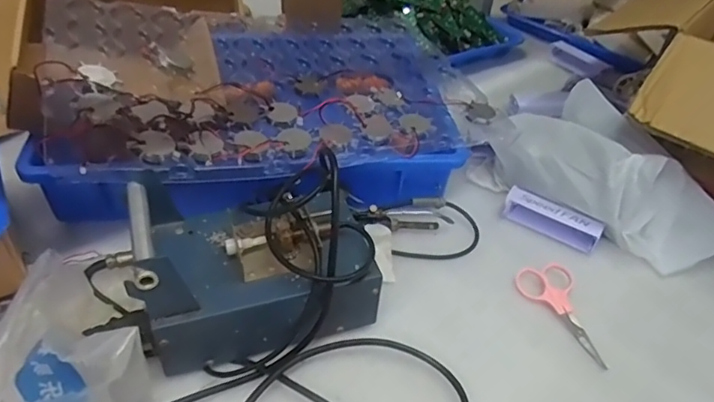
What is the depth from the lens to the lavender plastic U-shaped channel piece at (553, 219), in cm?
58.8
